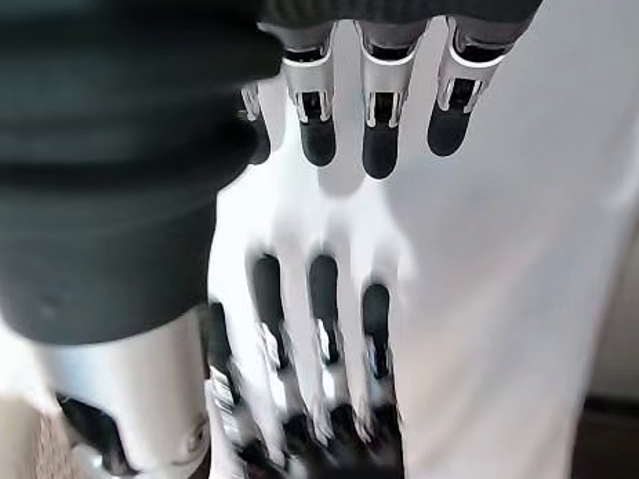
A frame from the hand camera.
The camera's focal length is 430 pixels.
Depth of the spot at pixel (x=233, y=170) from the viewer? Tell me briefly.
I'd estimate 7.5 cm.
From the camera, how far is the spot at pixel (x=180, y=171)? Tell me briefly.
Its depth is about 6.7 cm.
Q: distance between the spot at pixel (x=544, y=75) and the spot at pixel (x=87, y=228)? Tell me briefly.
Looks like 21.8 cm.
what is the distance from camera to the spot at pixel (x=544, y=75) minus the distance to the spot at pixel (x=87, y=228)
Tell me briefly.
Close to 14.7 cm.
How far off is the spot at pixel (x=235, y=7) from whoever took this picture? Tell me briefly.
It's roughly 6.3 cm from the lens.
